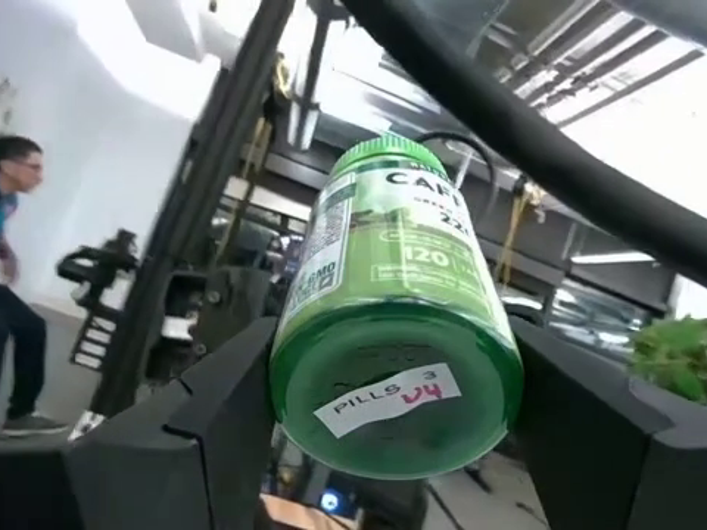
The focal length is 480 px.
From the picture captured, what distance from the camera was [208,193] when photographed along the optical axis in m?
0.54

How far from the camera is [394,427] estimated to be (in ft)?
0.31

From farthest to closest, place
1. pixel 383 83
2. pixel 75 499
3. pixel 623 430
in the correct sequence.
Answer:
pixel 383 83, pixel 623 430, pixel 75 499

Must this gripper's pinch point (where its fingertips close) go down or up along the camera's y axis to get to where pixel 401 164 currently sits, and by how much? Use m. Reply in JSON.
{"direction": "up", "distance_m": 0.045}

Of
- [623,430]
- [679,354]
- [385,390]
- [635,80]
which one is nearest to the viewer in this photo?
[623,430]

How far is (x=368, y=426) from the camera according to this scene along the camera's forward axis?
0.308ft

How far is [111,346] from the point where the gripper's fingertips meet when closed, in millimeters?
528

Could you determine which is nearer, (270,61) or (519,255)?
(270,61)

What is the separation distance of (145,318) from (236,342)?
50.1cm

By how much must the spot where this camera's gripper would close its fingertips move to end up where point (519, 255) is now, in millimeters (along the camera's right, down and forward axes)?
(1261, -92, 3552)

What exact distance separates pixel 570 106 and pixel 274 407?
3840mm

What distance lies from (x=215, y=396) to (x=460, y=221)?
0.07 meters

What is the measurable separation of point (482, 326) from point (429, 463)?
34 millimetres

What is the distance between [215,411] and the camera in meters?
0.07

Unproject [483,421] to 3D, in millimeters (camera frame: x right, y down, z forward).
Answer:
(25, 31, 93)

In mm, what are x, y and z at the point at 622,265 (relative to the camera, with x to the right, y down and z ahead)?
(2034, 6, 3582)

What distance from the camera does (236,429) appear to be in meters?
0.08

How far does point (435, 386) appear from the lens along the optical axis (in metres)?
0.09

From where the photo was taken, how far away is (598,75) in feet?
10.20

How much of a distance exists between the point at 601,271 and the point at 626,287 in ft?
0.72

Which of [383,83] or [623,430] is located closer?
[623,430]

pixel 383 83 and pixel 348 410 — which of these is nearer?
pixel 348 410

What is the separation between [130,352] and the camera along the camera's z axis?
0.54 metres

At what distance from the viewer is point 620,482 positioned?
70mm

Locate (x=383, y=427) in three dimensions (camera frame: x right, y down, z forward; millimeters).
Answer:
(6, 32, 94)

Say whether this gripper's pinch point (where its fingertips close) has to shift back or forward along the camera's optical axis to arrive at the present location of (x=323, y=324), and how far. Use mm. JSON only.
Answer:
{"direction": "back", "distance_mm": 25}

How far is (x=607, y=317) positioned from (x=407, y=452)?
13.111 ft
